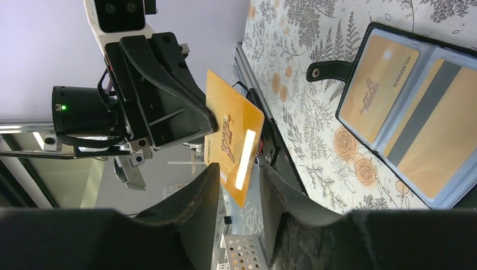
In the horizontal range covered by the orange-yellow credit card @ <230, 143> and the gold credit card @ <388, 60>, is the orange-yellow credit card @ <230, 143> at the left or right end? Left
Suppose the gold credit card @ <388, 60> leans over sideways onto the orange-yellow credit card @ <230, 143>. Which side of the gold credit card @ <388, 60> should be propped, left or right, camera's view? Left
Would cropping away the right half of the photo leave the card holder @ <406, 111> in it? No
